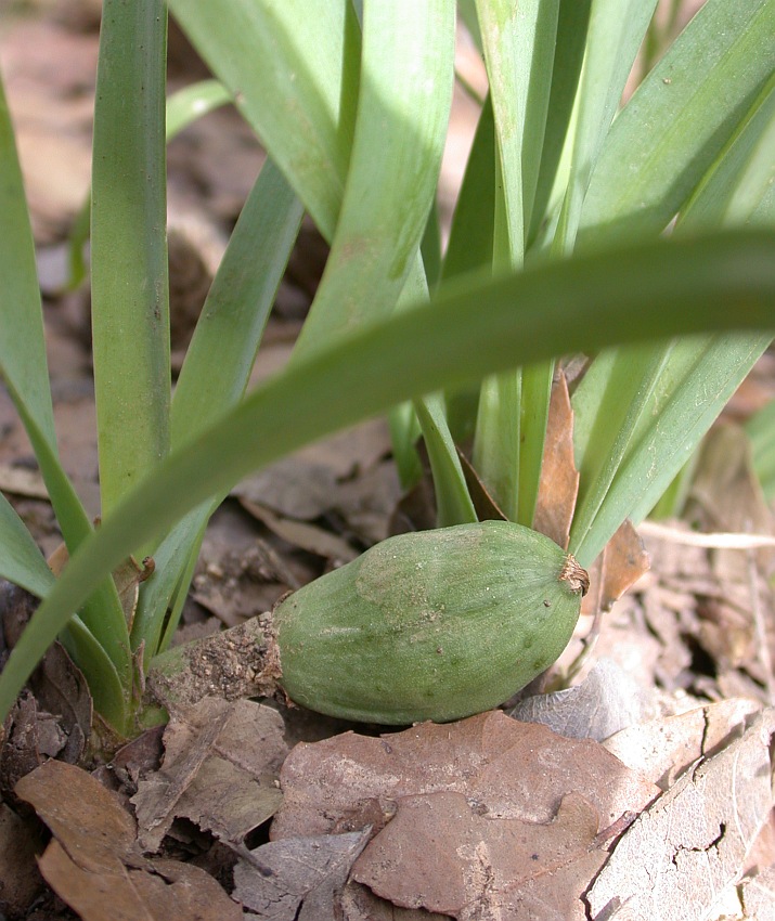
| point-to-point distance the narrow green leaf at x=223, y=363–the surface at x=519, y=459 (cm) | 4 |
| the dried papery leaf at x=453, y=766 depth (cm) | 14 |
| depth at the narrow green leaf at x=223, y=363 (cm) | 15 |
| the green seed pod depth estimate (cm) | 13 |
| the surface at x=529, y=495 distance from lens (cm) | 15 |
| true distance the surface at x=240, y=777 to the green seed pod at x=429, y=625 (cm) | 3 |
